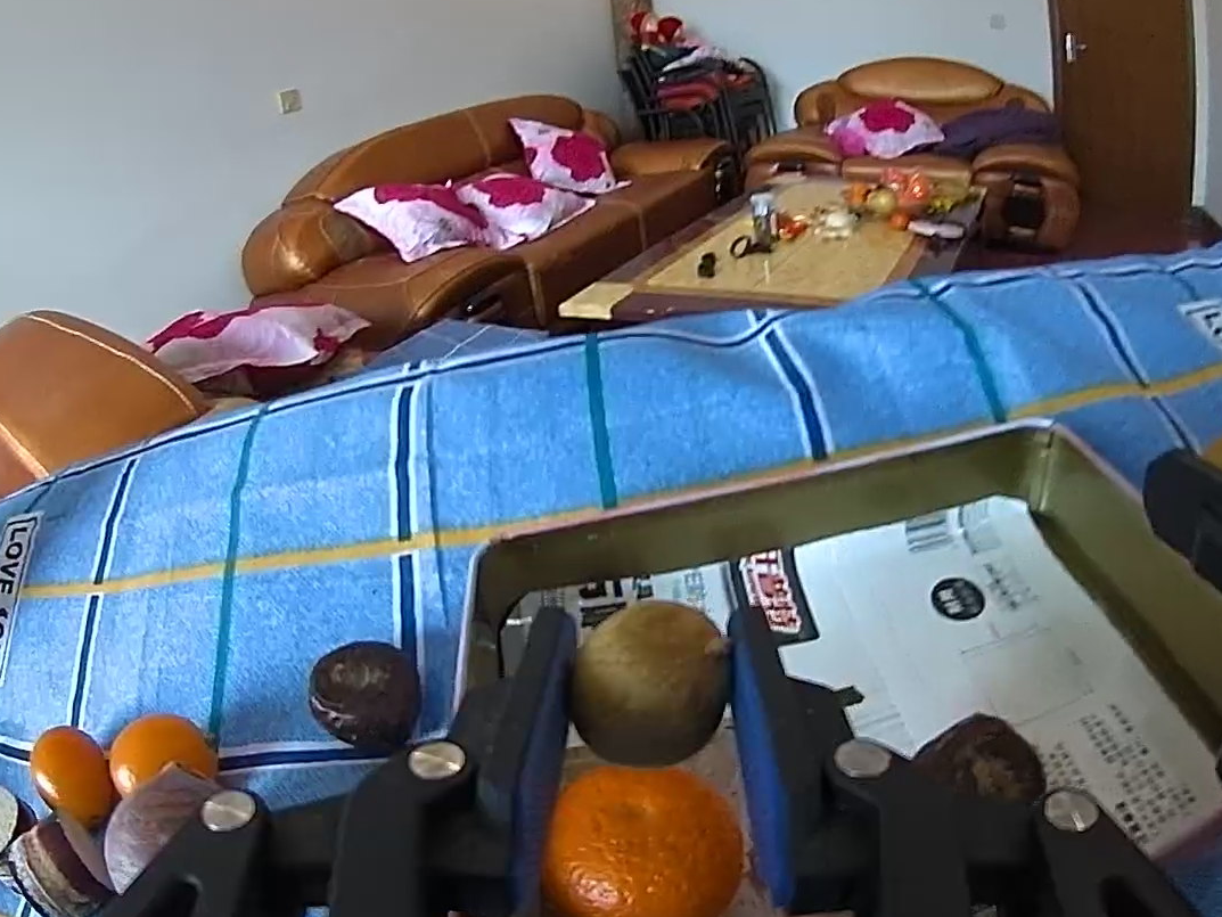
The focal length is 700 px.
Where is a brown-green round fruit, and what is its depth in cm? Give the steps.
Pixel: (648, 681)
Endpoints: (573, 682), (729, 682)
Apparent size = 729 - 573 = 156 px
Real size ≈ 2.4 cm
Depth = focal length × real size / apparent size = 700 × 2.4 / 156 = 10.8 cm
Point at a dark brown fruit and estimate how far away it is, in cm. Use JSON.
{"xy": [981, 754], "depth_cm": 13.7}
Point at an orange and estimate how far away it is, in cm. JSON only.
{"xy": [639, 853], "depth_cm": 12.6}
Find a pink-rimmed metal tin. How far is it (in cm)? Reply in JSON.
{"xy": [1113, 493], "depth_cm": 18.3}
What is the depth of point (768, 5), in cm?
343.6
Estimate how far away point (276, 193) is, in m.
2.172
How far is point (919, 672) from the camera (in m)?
0.193
